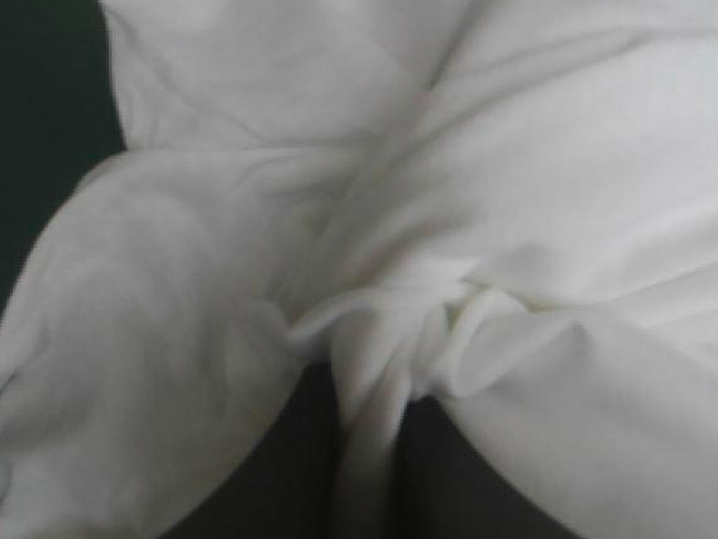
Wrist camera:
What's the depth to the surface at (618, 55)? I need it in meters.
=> It's roughly 0.120 m from the lens.
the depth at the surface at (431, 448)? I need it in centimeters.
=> Estimated at 8.9 cm.
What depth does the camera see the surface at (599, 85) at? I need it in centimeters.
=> Around 11.9 cm.
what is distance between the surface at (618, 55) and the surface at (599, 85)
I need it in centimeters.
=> The distance is about 0.7 cm.
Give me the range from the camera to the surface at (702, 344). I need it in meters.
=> I'd say 0.122 m.
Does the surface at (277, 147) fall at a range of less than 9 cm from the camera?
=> No
